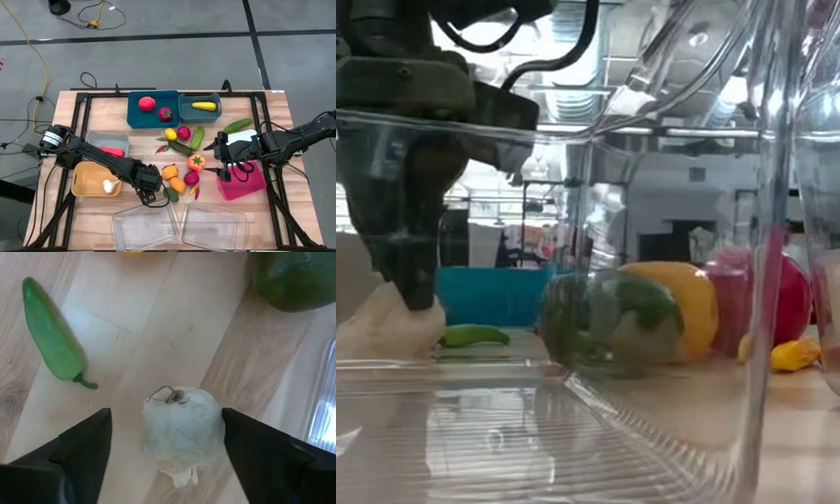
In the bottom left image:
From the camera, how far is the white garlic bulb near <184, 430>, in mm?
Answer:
~100 millimeters
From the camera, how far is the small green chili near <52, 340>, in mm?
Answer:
~111 millimeters
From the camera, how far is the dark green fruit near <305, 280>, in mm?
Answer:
~89 millimeters
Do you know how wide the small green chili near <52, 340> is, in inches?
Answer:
~0.8 inches
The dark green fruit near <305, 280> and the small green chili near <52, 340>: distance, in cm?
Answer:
~11.3 centimeters
